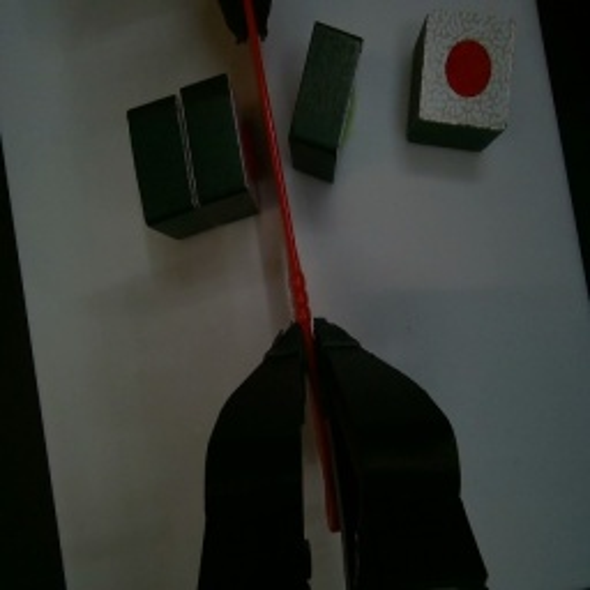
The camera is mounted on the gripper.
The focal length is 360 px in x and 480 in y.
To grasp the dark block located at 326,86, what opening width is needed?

1.8 cm

